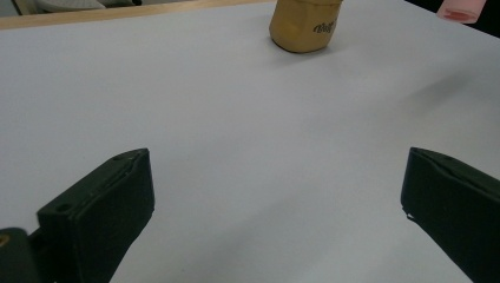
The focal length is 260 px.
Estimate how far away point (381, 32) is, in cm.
41.1
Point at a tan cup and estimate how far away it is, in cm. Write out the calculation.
Location: (302, 26)
Endpoints: (270, 26), (335, 26)
Size in pixels = 335 − 270 = 65 px
Physical size ≈ 8.1 cm
Distance = focal length × physical size ÷ size in pixels = 260 × 8.1 ÷ 65 = 32.4 cm
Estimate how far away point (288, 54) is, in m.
0.322
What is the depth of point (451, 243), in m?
0.071
